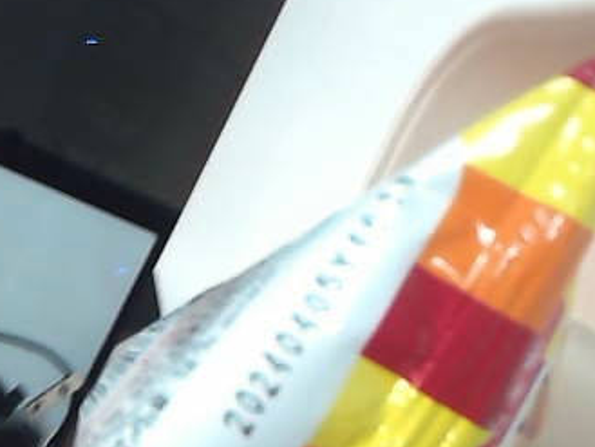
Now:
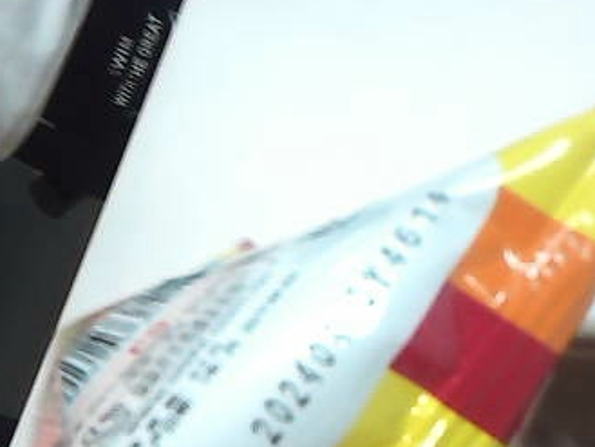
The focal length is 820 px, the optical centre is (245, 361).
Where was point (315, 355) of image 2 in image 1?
moved
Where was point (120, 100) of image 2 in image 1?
out of view
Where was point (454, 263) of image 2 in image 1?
moved
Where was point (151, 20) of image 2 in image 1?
out of view
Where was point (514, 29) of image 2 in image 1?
out of view
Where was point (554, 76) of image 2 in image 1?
out of view
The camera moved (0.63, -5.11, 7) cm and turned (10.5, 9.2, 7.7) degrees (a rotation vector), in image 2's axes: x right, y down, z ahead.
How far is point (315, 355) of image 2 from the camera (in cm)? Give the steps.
Same point in image 1: it moved, so can't triangulate
Depth: about 8.4 cm
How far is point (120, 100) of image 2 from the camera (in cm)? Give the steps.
Same point in image 1: out of view, so can't triangulate
Depth: about 88.8 cm
